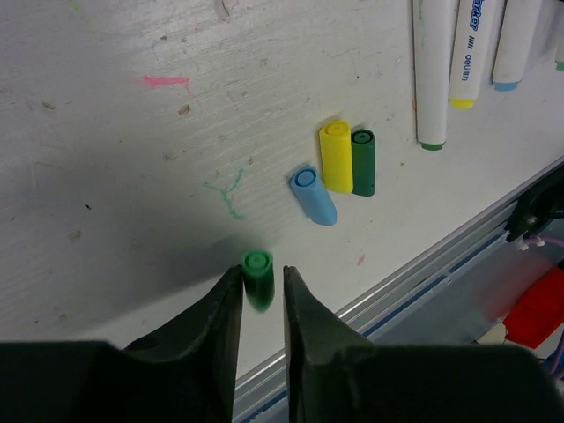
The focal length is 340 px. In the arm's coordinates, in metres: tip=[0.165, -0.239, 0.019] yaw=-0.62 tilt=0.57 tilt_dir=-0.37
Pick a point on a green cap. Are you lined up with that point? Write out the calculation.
Green cap: at (257, 262)
Spot straight below the gripper: (268, 270)
Error right in the image: about -0.005 m
Error up in the image: about 0.010 m
Image right, in the arm's axes = (cos(yaw), sin(yaw)) = (cos(-0.62), sin(-0.62)) = (0.814, -0.581)
Image up, in the arm's axes = (-sin(yaw), cos(yaw)) = (0.581, 0.814)
Move = error right * image right + error up * image up = -0.005 * (0.814, -0.581) + 0.010 * (0.581, 0.814) = (0.002, 0.011) m
Goal = tip + move = (0.165, -0.239) + (0.002, 0.011) = (0.167, -0.228) m
Length of the move = sqrt(0.002^2 + 0.011^2) = 0.011 m
Lined up (within 0.02 m)? 0.011 < 0.02, so yes
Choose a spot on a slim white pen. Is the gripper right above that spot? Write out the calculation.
Slim white pen: at (434, 15)
Spot straight below the gripper: (268, 270)
Error right in the image: about 0.073 m
Error up in the image: about 0.091 m
Image right, in the arm's axes = (cos(yaw), sin(yaw)) = (cos(-0.62), sin(-0.62)) = (0.814, -0.581)
Image up, in the arm's axes = (-sin(yaw), cos(yaw)) = (0.581, 0.814)
Move = error right * image right + error up * image up = 0.073 * (0.814, -0.581) + 0.091 * (0.581, 0.814) = (0.112, 0.032) m
Goal = tip + move = (0.165, -0.239) + (0.112, 0.032) = (0.277, -0.207) m
Length of the move = sqrt(0.112^2 + 0.032^2) = 0.116 m
Lined up (within 0.02 m)? 0.116 >= 0.02, so no
